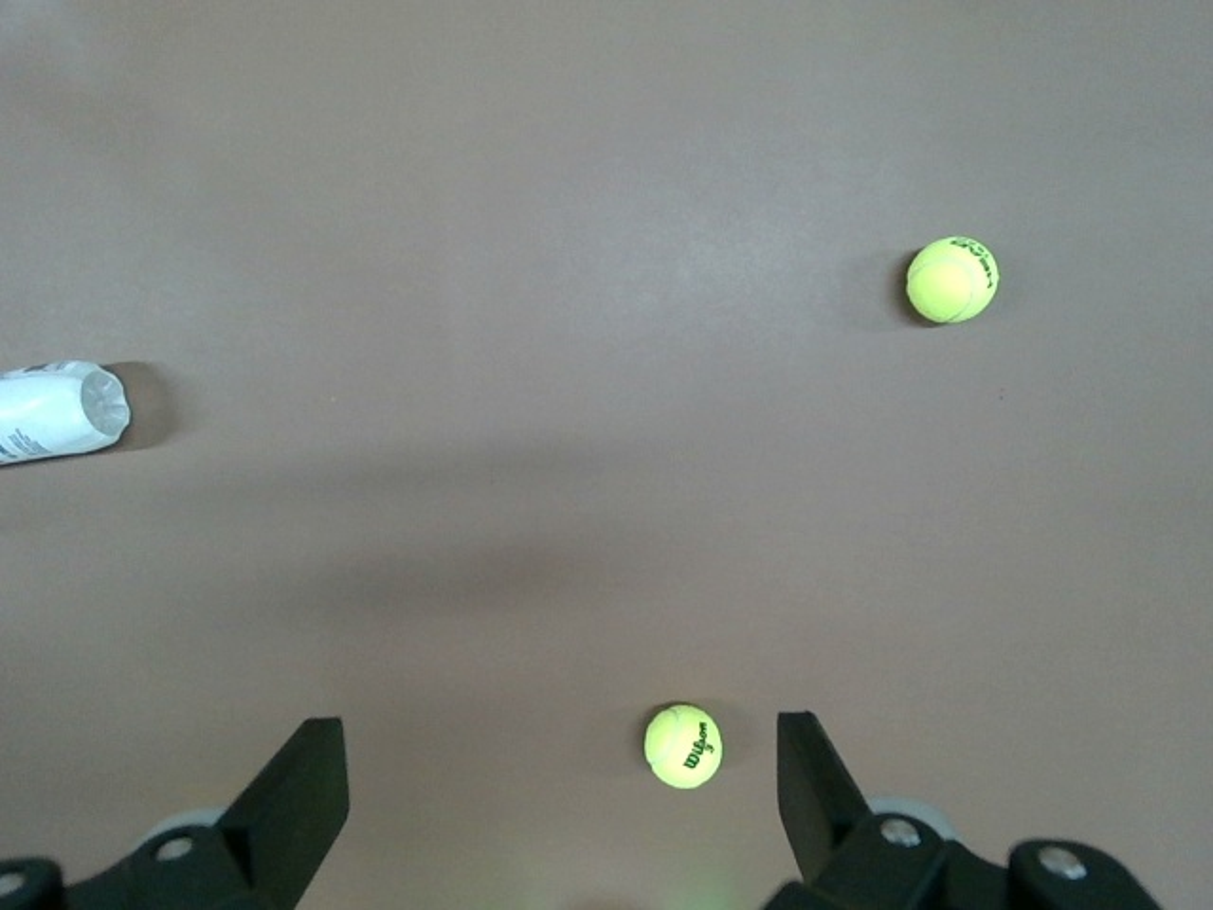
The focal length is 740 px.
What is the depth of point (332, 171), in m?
0.602
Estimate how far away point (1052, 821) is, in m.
0.691
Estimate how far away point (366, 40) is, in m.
0.586
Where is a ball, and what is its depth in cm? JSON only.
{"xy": [683, 746], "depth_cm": 61.9}
